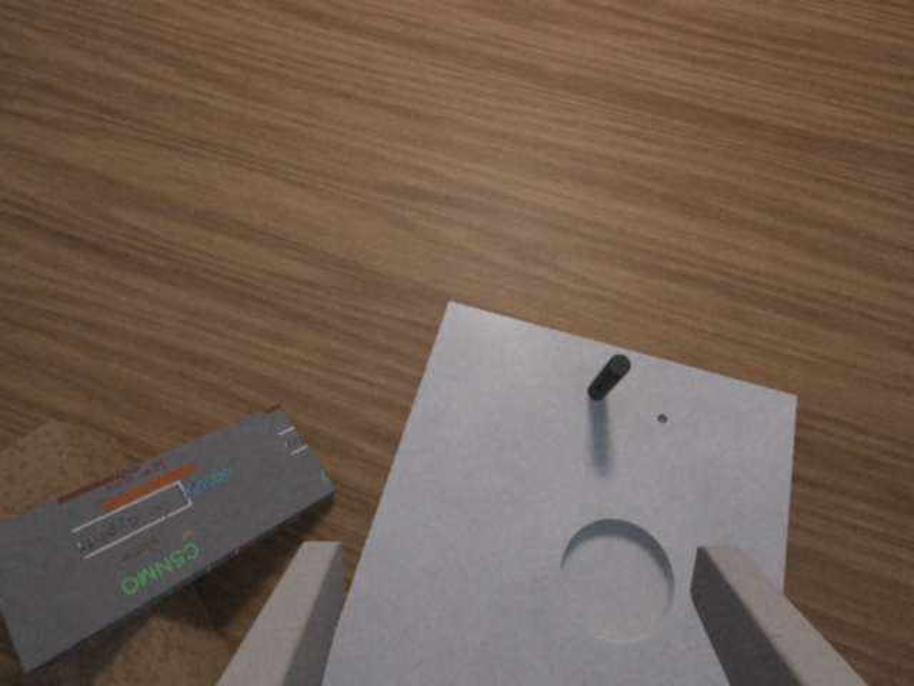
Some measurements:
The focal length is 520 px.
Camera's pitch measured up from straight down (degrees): 21°
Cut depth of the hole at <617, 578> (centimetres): 0.8 centimetres
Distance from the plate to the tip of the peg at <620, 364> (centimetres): 3.9 centimetres
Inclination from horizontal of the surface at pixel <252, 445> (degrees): 30°
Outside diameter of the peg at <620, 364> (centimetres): 0.9 centimetres
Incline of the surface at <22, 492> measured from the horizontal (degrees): 0°
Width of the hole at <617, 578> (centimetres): 4.7 centimetres
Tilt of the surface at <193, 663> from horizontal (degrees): 90°
